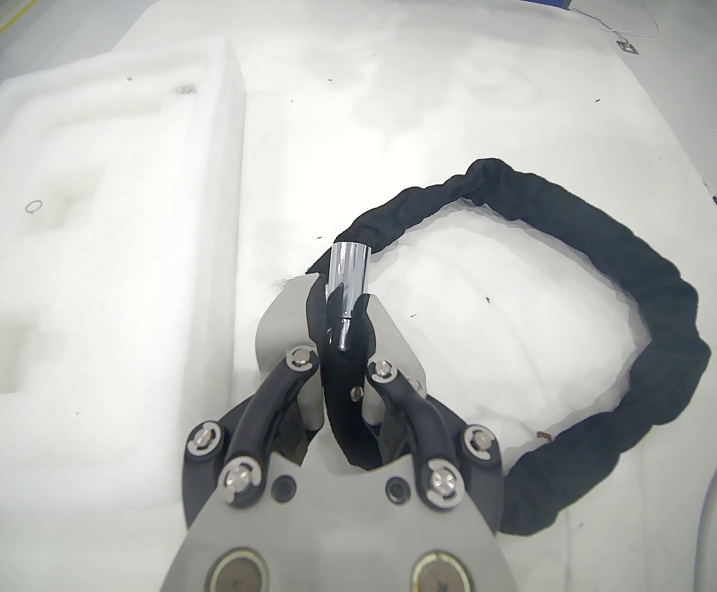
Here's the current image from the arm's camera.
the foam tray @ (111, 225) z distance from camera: 0.141 meters
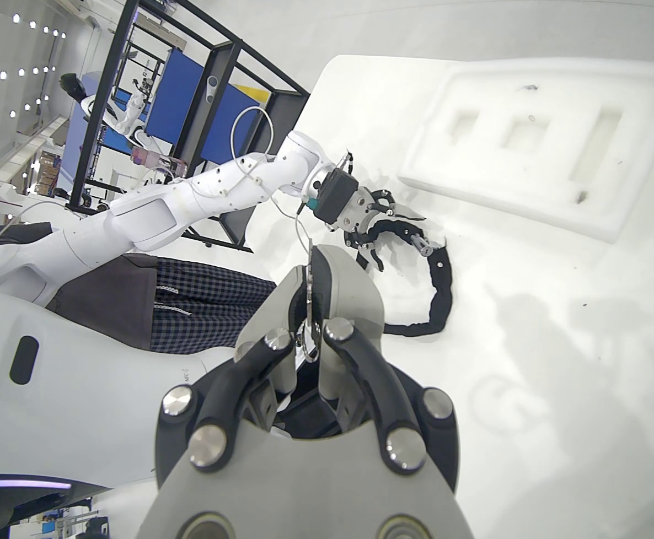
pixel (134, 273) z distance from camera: 0.801 meters
